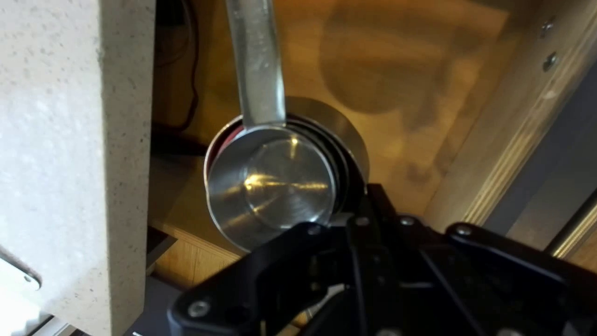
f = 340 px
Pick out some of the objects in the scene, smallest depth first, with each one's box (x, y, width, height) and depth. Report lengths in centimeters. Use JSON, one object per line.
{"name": "wooden drawer", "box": [149, 0, 448, 287], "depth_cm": 26.5}
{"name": "black cable", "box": [152, 0, 47, 133], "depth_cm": 29.3}

